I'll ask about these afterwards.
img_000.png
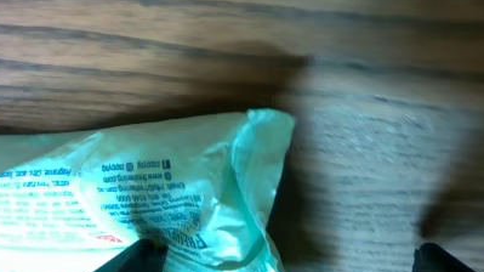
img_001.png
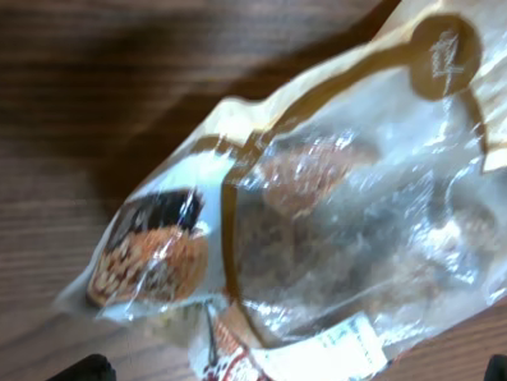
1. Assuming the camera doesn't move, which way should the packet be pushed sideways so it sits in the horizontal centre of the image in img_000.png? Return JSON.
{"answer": "right"}
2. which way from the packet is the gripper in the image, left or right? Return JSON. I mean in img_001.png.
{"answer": "left"}
